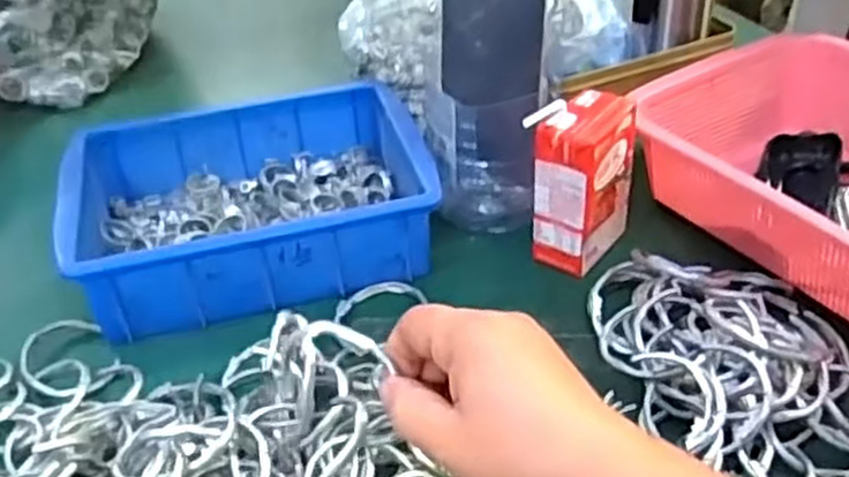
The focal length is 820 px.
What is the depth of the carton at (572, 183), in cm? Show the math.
Edge pixels: (581, 91), (580, 276)
Actual span ≈ 12.6 cm
Span in pixels = √((581 - 580)² + (276 - 91)²) = 185 px
Depth = focal length × actual span / span in pixels = 820 × 12.6 / 185 = 55.8 cm
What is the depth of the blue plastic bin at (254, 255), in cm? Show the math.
Edge pixels: (51, 243), (437, 167)
Actual span ≈ 28.4 cm
Span in pixels = √((437 - 51)² + (243 - 167)²) = 393 px
Depth = focal length × actual span / span in pixels = 820 × 28.4 / 393 = 59.3 cm
